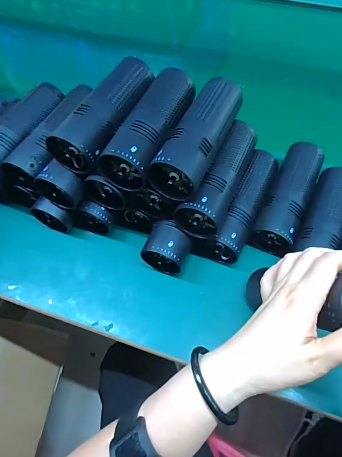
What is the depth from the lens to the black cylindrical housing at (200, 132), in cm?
36.5
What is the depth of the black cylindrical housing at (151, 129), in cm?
37.5
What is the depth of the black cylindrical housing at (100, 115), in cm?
38.7
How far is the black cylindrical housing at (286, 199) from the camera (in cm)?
42.9
